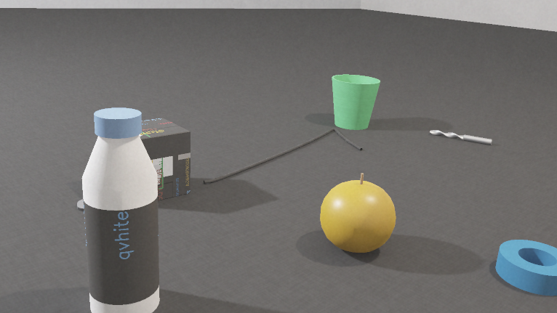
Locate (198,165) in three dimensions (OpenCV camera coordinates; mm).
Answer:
(-102, 12, 694)

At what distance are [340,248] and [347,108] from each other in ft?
1.402

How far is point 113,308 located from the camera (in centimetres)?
38.1

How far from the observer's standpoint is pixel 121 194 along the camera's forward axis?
0.354 metres

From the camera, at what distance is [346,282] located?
1.478 feet

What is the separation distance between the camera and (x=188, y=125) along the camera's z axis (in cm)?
86.7

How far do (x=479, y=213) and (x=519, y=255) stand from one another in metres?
0.133

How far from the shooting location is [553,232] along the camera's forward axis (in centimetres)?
56.4

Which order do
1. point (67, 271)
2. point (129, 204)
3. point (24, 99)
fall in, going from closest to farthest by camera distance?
1. point (129, 204)
2. point (67, 271)
3. point (24, 99)

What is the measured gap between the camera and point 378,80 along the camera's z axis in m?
0.895

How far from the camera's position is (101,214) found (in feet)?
1.175

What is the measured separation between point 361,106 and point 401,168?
0.596ft

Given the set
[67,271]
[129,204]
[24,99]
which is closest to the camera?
[129,204]

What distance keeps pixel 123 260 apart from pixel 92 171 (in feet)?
0.211

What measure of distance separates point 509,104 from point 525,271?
0.797 metres

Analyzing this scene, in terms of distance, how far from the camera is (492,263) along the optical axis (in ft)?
1.616

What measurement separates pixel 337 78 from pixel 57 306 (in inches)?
24.86

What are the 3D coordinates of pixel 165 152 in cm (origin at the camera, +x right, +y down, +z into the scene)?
(-12.0, -0.4, 57.3)

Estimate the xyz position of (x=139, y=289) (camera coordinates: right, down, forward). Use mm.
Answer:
(-98, 94, 382)

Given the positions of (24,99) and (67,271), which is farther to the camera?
(24,99)

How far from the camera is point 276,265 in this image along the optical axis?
470 millimetres
